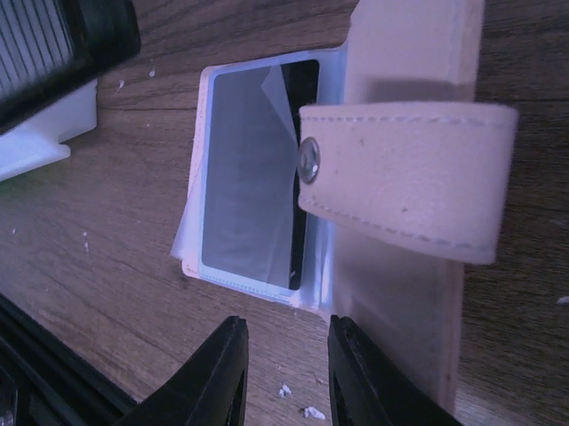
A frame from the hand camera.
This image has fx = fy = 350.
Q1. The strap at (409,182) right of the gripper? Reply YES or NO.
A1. YES.

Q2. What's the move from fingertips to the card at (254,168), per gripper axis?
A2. 14 millimetres to the left, 28 millimetres up, 63 millimetres forward.

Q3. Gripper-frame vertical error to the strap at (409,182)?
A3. 54 millimetres up.

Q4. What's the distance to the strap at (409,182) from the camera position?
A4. 51 millimetres.

